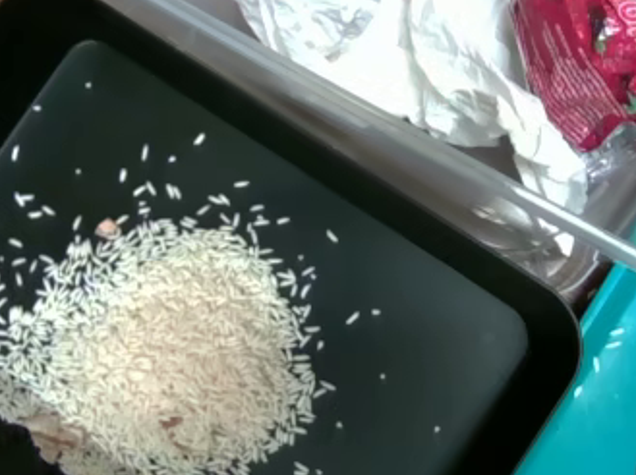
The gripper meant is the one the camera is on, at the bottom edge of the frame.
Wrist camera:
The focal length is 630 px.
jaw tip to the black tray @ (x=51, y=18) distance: 26 centimeters
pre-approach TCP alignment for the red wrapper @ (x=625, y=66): 10 centimeters to the right, then 3 centimeters up
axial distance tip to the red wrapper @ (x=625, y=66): 14 centimeters
